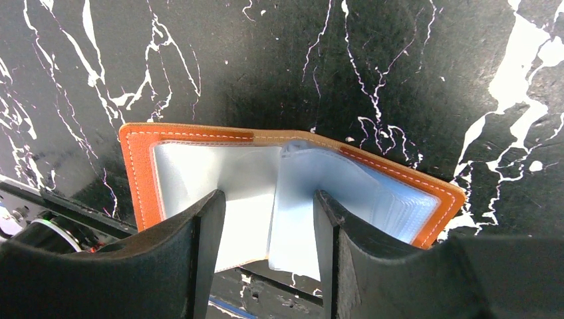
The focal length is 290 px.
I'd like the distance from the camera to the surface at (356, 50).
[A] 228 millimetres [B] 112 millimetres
B
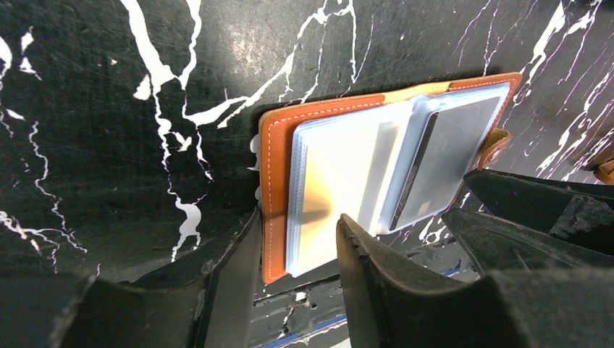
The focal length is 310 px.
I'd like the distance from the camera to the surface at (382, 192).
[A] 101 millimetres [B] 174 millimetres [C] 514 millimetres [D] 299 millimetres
B
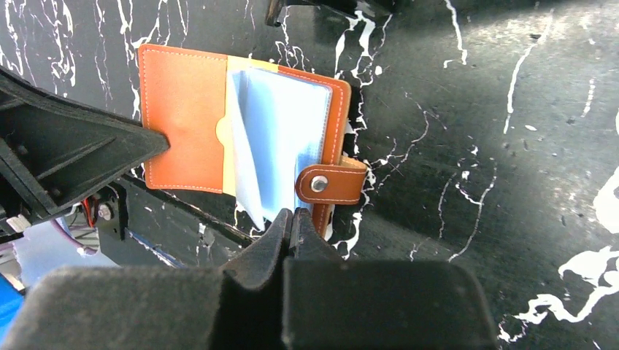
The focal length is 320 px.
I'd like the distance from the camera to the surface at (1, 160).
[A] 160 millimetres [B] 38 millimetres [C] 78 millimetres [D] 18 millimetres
A
